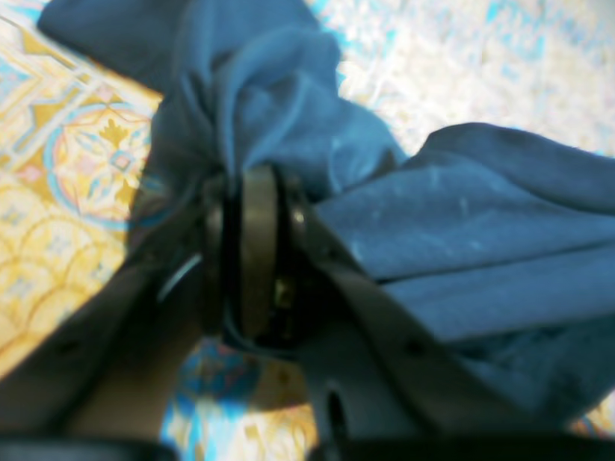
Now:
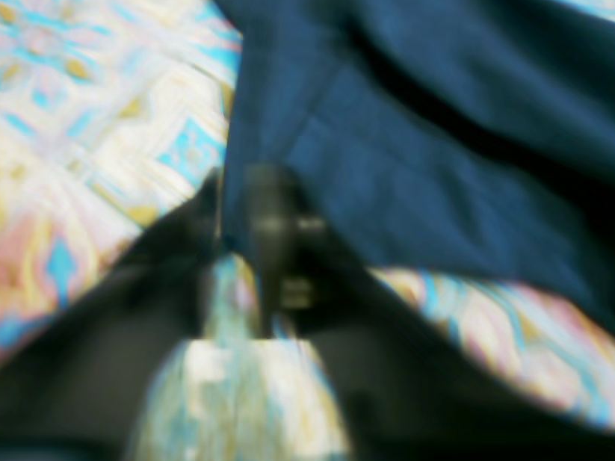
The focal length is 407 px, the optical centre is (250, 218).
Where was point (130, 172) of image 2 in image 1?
out of view
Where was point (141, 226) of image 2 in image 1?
out of view
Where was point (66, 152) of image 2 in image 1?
out of view
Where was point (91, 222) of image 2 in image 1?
out of view
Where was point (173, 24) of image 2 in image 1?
out of view
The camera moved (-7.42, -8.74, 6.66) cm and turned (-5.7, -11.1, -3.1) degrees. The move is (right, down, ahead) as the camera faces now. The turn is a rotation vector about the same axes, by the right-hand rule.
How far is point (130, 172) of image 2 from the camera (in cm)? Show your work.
In image 1: out of view, so can't triangulate
Depth by eye ≈ 18.3 cm
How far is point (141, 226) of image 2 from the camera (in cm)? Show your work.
In image 1: out of view, so can't triangulate
Depth by eye ≈ 17.7 cm
